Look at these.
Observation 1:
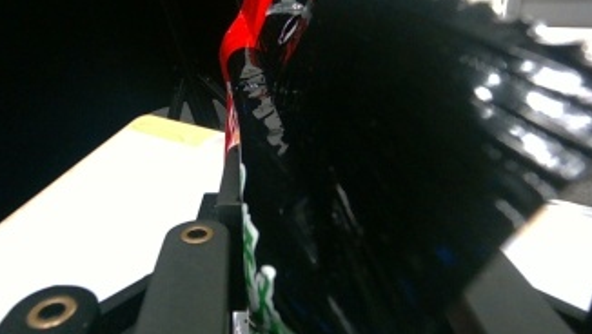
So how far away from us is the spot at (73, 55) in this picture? 115.4 cm
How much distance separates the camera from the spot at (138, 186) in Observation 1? 54.3 cm
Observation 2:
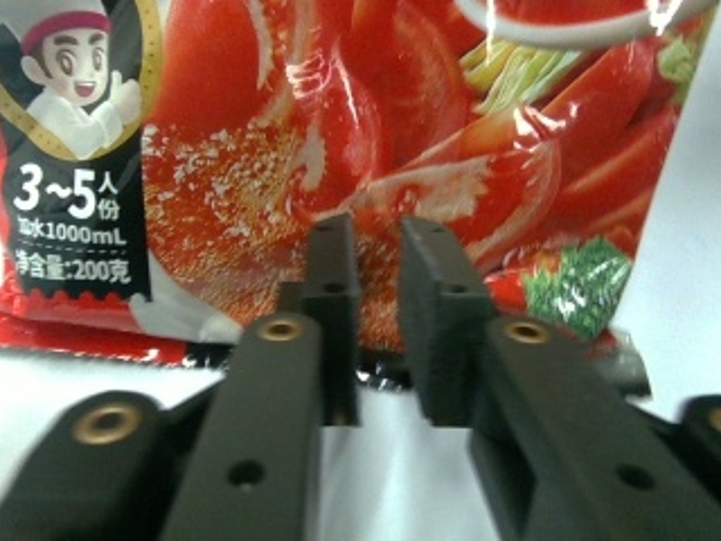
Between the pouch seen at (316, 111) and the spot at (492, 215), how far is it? 4.6 cm
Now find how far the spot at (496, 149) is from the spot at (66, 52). 9.7 cm
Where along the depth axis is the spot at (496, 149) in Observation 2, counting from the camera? 11.3 cm
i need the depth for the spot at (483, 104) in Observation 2 11.1 cm
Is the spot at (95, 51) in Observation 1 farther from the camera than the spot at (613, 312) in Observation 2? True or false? true
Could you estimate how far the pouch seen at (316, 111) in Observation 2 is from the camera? 11.2 cm
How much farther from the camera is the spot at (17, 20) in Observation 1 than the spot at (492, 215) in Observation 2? 87.6 cm
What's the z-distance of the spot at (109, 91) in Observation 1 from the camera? 130.1 cm
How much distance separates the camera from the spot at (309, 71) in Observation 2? 11.0 cm
